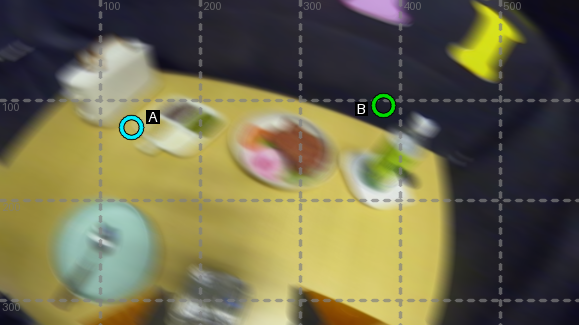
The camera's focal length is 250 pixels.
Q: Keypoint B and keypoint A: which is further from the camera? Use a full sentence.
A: Seen from the camera, of keypoint B and keypoint A the further one is keypoint B.
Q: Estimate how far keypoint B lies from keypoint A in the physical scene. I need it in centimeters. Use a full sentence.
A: The direct distance between keypoint A and keypoint B works out to 64.8 cm.
